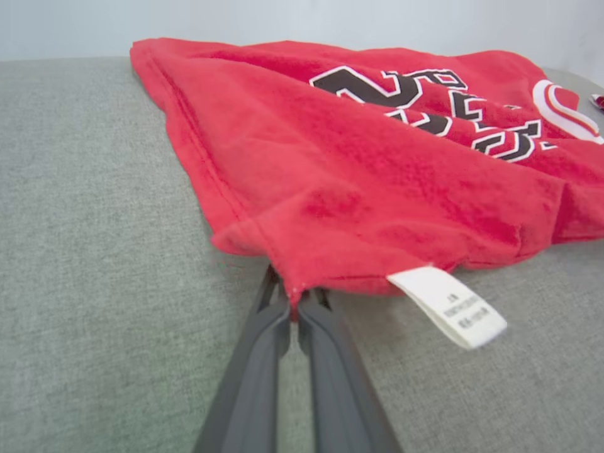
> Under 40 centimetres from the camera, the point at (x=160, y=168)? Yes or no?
Yes.
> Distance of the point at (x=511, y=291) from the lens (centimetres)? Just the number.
16.2
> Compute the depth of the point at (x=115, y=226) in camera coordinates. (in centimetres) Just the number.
13.8
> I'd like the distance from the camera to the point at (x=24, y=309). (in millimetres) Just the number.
108
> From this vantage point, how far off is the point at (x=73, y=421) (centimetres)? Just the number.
9.2
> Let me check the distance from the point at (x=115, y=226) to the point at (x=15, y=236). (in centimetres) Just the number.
4.2
